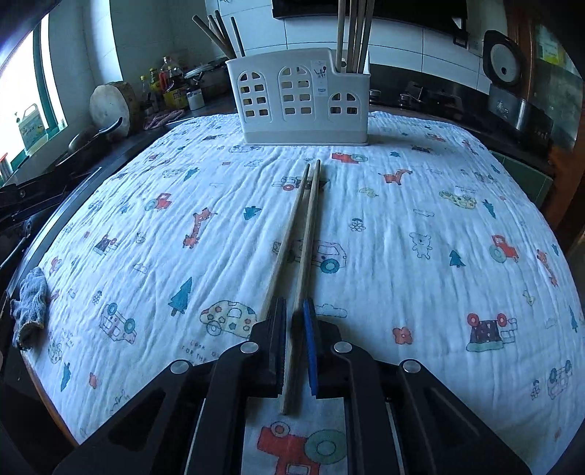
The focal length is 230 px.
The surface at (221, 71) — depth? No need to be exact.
31 in.
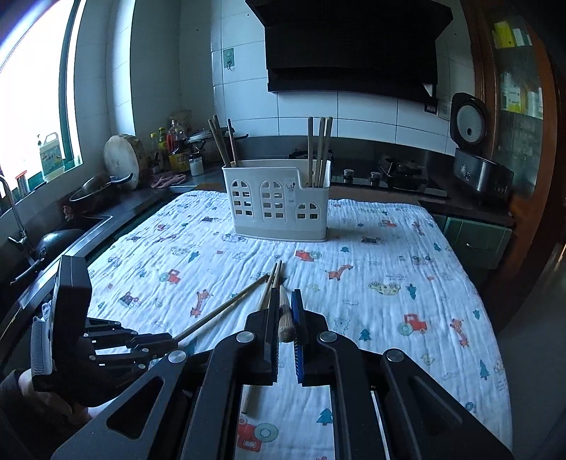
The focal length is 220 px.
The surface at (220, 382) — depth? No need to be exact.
2 in.
